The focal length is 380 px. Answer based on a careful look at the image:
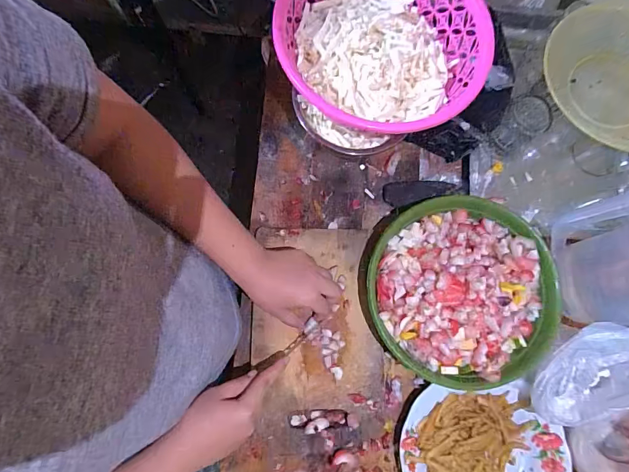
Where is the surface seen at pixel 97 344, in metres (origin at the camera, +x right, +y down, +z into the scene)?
(-0.127, 0.064, 0.227)

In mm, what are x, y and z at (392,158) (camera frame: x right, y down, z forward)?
(125, -123, 608)

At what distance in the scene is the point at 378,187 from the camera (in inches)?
23.50

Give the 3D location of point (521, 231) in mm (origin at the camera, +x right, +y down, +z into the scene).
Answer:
(277, -5, 503)

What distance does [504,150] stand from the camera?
0.580 meters

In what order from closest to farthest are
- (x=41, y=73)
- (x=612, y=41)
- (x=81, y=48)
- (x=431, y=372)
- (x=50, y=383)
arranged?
(x=50, y=383), (x=41, y=73), (x=81, y=48), (x=431, y=372), (x=612, y=41)

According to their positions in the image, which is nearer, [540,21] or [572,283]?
[572,283]

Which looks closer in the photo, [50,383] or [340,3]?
[50,383]

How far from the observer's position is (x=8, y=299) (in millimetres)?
190

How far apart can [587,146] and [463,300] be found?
14.52 inches

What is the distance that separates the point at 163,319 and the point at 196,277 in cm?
7.1

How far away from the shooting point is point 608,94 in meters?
0.540

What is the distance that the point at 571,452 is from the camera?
1.596 ft

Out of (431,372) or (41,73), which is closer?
(41,73)

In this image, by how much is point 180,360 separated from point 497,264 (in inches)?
15.59

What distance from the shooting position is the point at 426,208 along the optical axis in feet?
1.663

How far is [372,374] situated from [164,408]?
0.280 m

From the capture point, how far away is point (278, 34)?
0.450 metres

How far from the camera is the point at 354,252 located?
55.6 centimetres

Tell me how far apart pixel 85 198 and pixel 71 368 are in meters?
0.095

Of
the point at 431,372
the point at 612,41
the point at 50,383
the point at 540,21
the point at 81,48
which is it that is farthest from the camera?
the point at 540,21

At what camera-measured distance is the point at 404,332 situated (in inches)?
18.31

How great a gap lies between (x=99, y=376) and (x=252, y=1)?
1427 millimetres
